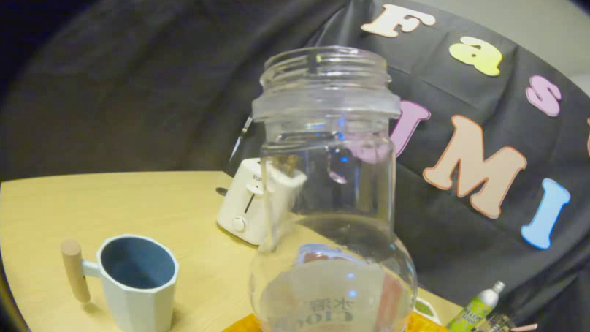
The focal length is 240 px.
Q1. From where this photo was taken, how far away is the surface at (522,242)?
A1. Approx. 53.0 cm.

Q2. ok so the surface at (212,222) and the surface at (529,134), which one is further away from the camera in this shot
A2. The surface at (529,134).

Q3. I want to know how far the surface at (299,247) is from the camera.
A3. Approx. 7.0 cm.

